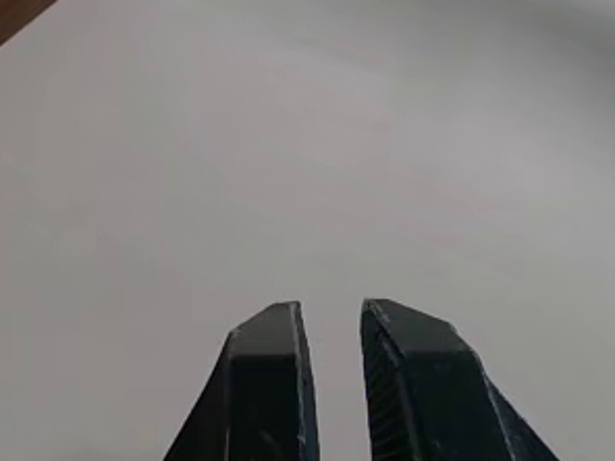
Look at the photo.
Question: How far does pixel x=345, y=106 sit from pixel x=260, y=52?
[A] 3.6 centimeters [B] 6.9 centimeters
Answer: [A]

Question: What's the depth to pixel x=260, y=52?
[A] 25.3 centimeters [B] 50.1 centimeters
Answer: [A]

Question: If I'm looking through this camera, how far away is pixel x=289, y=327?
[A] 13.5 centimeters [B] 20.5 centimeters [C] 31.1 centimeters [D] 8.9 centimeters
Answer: [D]

